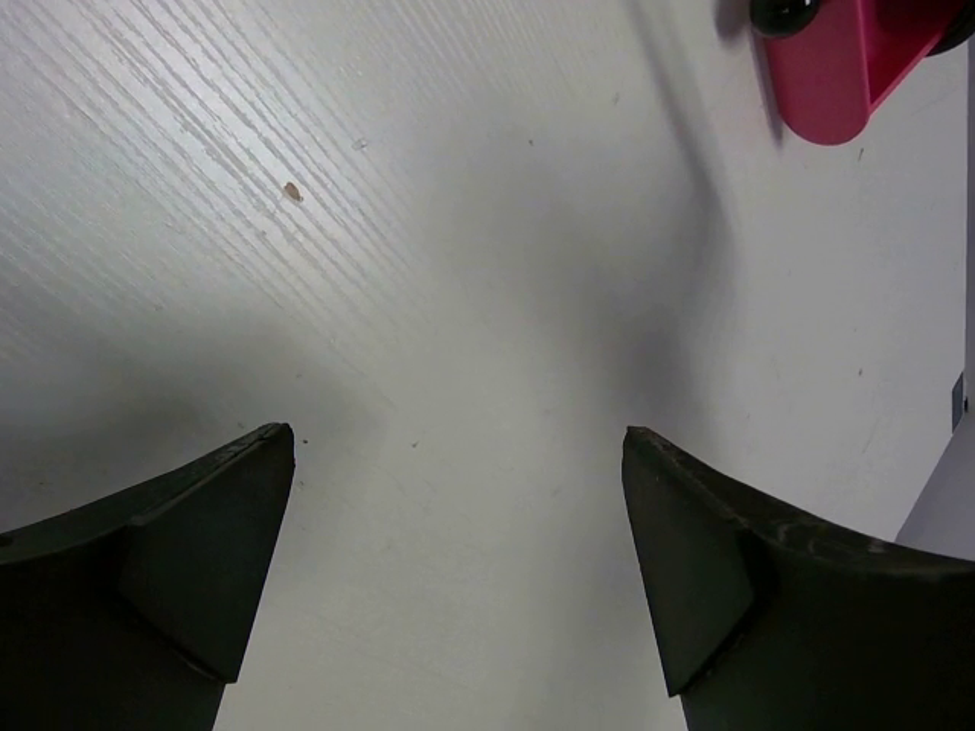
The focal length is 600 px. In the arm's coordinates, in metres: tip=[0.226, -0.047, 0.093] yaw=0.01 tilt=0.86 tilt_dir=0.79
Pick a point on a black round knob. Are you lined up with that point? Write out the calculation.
Black round knob: at (773, 26)
Where the gripper would land, going straight down: (313, 360)
Error right in the picture ≈ 0.225 m
Error up in the picture ≈ 0.127 m
Picture right, in the arm's axes = (cos(yaw), sin(yaw)) = (cos(0.01), sin(0.01)) = (1.000, 0.010)
Picture up, in the arm's axes = (-sin(yaw), cos(yaw)) = (-0.010, 1.000)
Move = error right * picture right + error up * picture up = 0.225 * (1.000, 0.010) + 0.127 * (-0.010, 1.000) = (0.224, 0.129) m
Goal = tip + move = (0.226, -0.047) + (0.224, 0.129) = (0.450, 0.082) m
Distance to move = sqrt(0.224^2 + 0.129^2) = 0.258 m
Lined up (within 0.02 m)? 0.258 >= 0.02, so no
